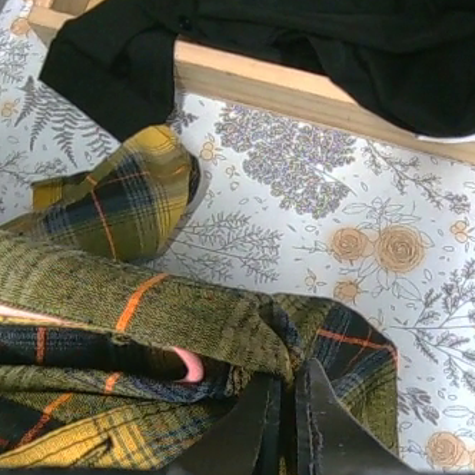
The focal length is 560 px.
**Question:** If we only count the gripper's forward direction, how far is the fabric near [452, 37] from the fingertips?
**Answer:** Roughly 33.3 centimetres.

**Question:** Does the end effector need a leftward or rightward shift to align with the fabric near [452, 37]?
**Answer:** Right.

